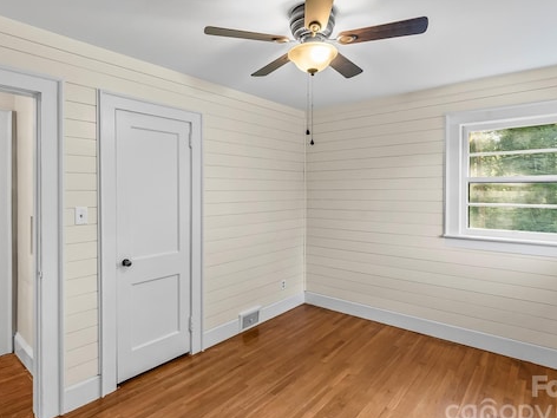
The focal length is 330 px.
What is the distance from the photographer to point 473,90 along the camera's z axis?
3.15m

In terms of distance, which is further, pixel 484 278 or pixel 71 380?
pixel 484 278

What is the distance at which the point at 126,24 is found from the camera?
2.05 metres

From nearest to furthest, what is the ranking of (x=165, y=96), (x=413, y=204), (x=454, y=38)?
1. (x=454, y=38)
2. (x=165, y=96)
3. (x=413, y=204)

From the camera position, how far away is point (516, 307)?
3043 mm

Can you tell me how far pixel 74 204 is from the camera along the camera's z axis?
91.8 inches

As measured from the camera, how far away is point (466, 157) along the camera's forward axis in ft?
10.9

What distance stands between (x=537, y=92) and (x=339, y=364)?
293cm

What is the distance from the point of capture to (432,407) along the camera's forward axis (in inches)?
94.9

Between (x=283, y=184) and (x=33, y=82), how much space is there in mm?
2658

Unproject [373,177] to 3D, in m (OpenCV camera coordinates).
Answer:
(1.10, -0.37, 3.82)

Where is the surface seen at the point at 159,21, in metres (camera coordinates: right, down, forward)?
(-0.75, -1.18, 2.02)

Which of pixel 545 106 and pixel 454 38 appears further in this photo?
pixel 545 106

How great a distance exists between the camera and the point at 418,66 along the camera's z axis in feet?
9.09

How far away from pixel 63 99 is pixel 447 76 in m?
3.18

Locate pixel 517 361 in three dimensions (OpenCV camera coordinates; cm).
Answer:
(210, 133, 299)

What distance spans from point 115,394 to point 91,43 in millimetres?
2593

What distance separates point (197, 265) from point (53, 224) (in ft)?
4.13

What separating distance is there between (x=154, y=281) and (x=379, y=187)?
2558mm

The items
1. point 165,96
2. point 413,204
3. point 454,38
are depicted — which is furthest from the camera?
point 413,204

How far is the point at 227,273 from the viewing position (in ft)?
11.4

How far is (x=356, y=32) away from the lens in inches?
64.0

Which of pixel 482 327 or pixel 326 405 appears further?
pixel 482 327
